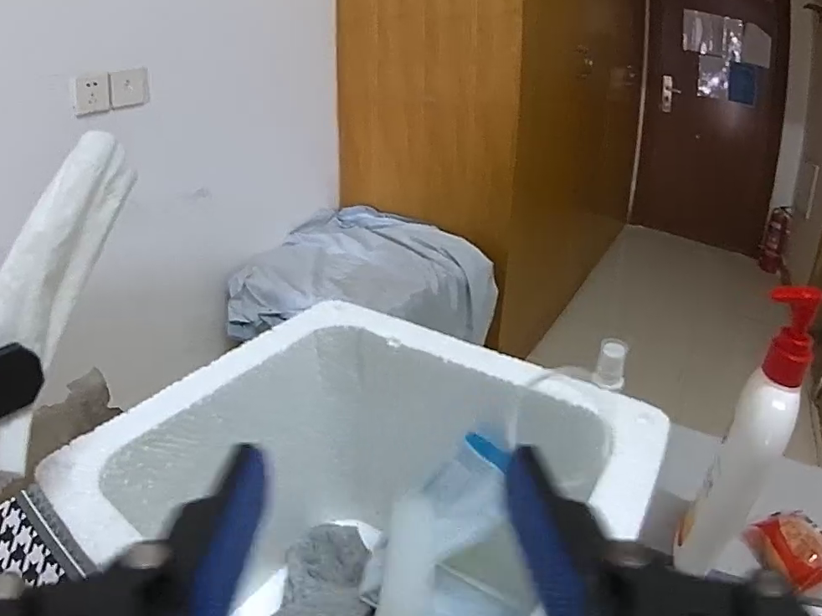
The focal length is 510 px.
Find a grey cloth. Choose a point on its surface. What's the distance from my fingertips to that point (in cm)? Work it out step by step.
Where the fingertips would meet: at (388, 463), depth ≈ 12.9 cm
Grey cloth: at (413, 271), depth ≈ 129.0 cm
Ahead = object depth - fingertip depth = 129.0 - 12.9 = 116.1 cm
Right of the fingertips ≈ 7.4 cm
Down from the fingertips ≈ -16.4 cm
Straight-line distance = sqrt(ahead^2 + right^2 + down^2) = sqrt(116.1^2 + 7.4^2 + (-16.4)^2) = 117.5 cm
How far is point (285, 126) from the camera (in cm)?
135.8
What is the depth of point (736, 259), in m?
2.921
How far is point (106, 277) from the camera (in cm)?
103.7
